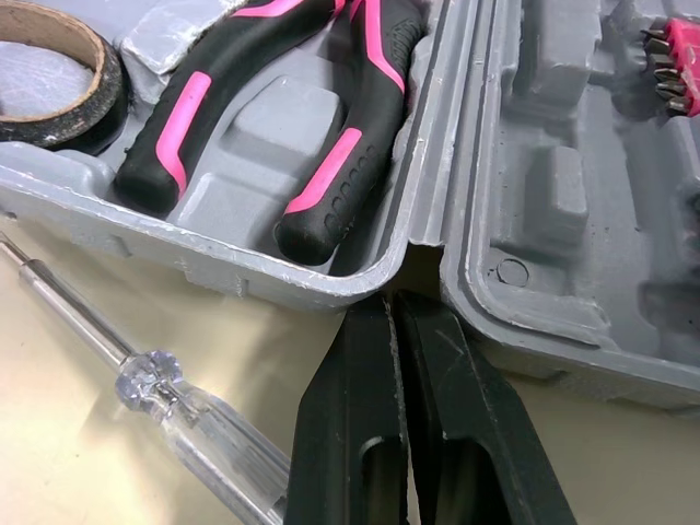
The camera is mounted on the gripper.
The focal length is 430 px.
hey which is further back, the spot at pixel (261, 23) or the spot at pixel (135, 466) spot at pixel (261, 23)
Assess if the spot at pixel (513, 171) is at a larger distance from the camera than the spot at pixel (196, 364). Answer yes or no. yes
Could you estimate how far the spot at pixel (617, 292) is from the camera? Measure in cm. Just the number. 10.5
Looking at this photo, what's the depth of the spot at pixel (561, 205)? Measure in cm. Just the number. 10.1
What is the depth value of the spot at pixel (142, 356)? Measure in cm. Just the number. 9.1
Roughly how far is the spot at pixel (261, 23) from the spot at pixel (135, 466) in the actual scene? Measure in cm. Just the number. 11.3
